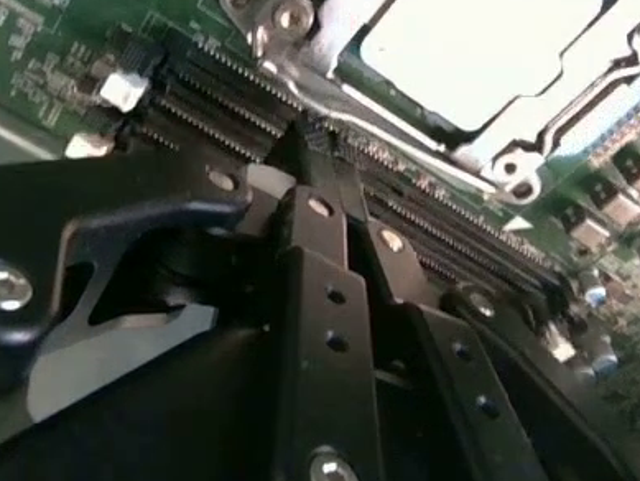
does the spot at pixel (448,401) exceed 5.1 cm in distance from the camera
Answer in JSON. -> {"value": true}
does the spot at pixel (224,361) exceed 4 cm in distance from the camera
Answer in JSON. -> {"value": true}
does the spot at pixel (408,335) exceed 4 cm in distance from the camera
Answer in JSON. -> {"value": true}
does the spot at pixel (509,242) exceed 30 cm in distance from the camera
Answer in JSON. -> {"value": false}
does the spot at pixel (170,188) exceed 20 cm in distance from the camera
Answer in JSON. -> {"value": false}
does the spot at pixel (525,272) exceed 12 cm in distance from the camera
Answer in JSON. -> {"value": true}
